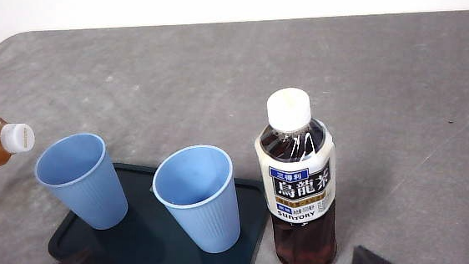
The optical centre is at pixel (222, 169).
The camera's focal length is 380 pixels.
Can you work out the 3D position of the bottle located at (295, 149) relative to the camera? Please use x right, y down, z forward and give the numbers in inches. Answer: 2.1, -0.6, 10.9
